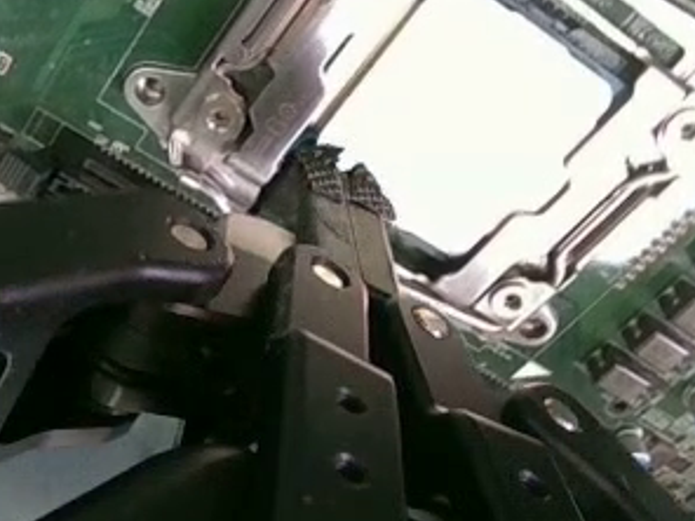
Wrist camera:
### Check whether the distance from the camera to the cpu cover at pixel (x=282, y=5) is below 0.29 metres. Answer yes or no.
yes

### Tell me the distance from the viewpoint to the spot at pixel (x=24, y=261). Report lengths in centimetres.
roughly 8.9 centimetres

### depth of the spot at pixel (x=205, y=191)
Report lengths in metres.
roughly 0.178 metres

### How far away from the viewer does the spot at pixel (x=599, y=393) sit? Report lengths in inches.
roughly 8.4 inches

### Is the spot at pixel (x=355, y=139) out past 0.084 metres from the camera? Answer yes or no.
yes

